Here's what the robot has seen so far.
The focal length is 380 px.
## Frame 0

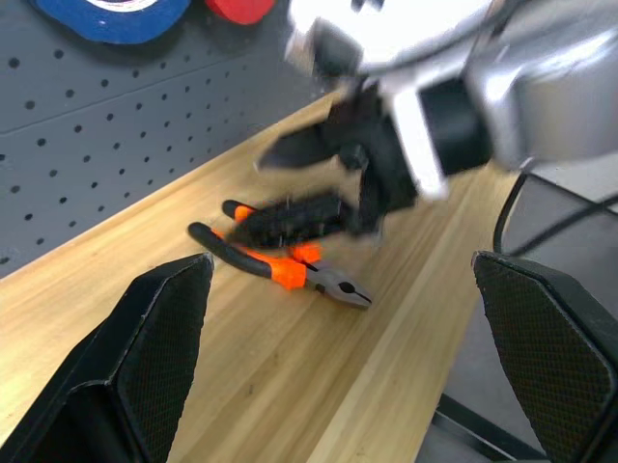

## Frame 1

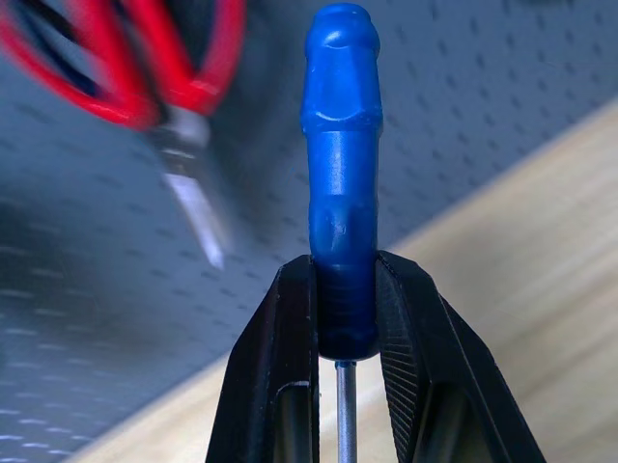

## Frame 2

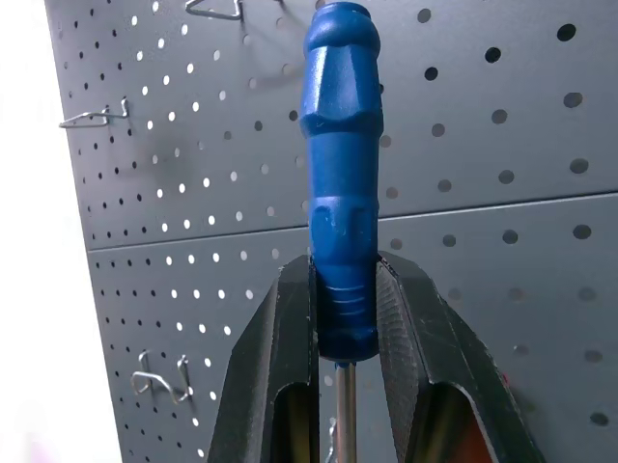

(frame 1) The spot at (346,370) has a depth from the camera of 10 centimeters.
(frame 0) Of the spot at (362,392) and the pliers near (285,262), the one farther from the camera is the pliers near (285,262).
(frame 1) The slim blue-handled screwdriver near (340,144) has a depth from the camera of 9 centimeters.
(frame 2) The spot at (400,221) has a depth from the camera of 20 centimeters.
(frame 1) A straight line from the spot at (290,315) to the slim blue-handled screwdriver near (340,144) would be 4 centimeters long.
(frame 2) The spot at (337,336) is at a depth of 9 centimeters.
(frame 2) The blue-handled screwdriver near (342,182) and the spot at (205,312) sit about 23 centimeters from each other.
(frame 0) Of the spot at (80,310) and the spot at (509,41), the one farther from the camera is the spot at (80,310).
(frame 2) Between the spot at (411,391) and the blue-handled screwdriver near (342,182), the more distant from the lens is the blue-handled screwdriver near (342,182).
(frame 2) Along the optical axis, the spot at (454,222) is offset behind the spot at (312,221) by 9 centimeters.
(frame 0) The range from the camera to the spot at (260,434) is 22 centimeters.
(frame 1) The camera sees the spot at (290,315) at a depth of 7 centimeters.
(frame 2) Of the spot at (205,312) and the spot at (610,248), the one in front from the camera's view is the spot at (610,248).
